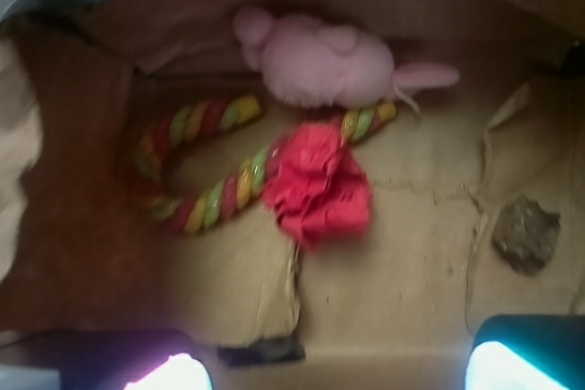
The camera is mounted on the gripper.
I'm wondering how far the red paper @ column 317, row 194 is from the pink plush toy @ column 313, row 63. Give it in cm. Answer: 5.8cm
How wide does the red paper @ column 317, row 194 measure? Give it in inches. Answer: 1.8in
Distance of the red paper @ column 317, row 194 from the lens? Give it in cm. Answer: 15.7cm
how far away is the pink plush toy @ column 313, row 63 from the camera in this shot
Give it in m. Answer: 0.154m
